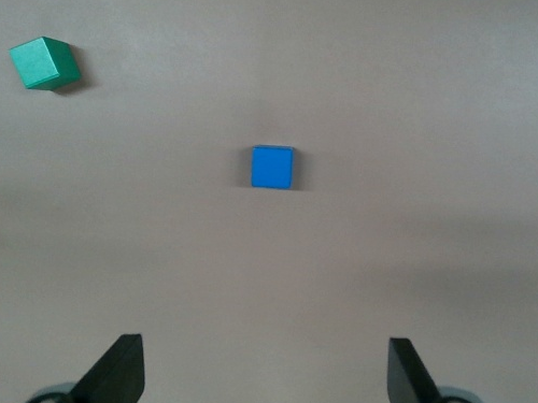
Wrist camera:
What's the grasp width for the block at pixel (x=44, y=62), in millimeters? 65 mm
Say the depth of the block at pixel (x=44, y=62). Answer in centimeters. 49.7 cm
